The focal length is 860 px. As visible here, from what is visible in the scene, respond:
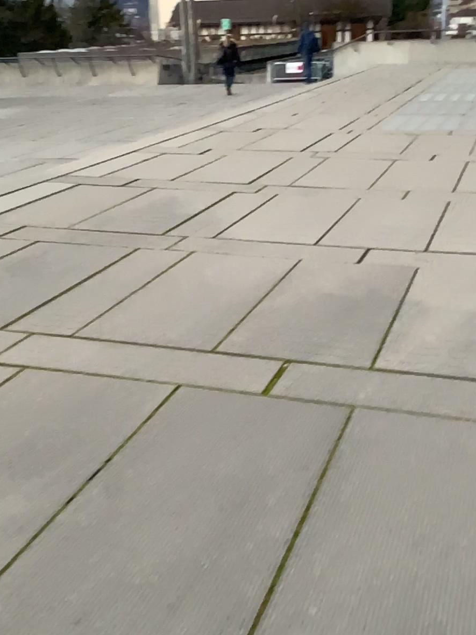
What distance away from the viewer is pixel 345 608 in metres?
2.26

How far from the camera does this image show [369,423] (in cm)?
332

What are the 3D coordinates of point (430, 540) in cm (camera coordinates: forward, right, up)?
(256, 57, -66)

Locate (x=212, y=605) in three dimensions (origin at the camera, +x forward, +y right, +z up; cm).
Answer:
(228, -7, -76)

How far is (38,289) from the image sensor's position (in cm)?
487

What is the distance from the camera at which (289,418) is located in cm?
335

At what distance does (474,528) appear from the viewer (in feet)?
8.59

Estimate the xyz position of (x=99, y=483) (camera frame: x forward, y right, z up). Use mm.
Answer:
(2880, -466, -557)

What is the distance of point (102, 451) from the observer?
3103mm

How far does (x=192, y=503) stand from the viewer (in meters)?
2.76

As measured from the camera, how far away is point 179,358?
3947 millimetres

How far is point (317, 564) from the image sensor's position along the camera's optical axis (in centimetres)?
245
